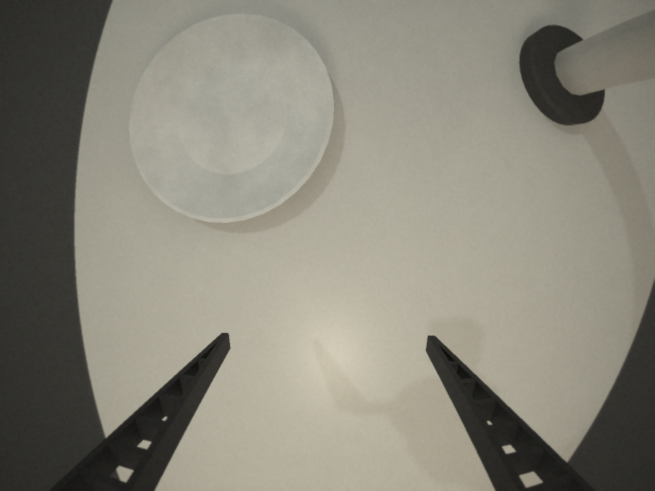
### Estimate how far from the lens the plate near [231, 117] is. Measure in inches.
Its depth is about 8.8in.

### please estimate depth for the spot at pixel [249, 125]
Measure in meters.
0.225m from the camera.

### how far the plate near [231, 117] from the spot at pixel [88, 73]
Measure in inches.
It comes to 42.6in.

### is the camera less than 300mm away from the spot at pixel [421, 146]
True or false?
true

